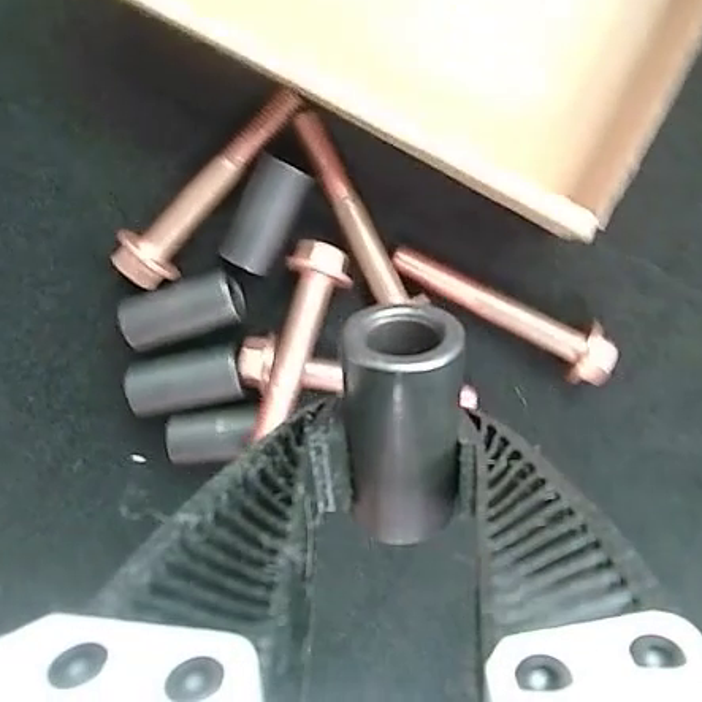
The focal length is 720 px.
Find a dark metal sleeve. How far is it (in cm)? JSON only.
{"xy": [395, 412], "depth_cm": 10.9}
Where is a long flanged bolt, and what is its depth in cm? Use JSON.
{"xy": [141, 257], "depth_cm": 21.5}
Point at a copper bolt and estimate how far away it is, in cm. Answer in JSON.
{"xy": [320, 265], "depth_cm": 22.0}
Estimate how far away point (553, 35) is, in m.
0.225
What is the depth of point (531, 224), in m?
0.239
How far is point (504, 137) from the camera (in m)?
0.227
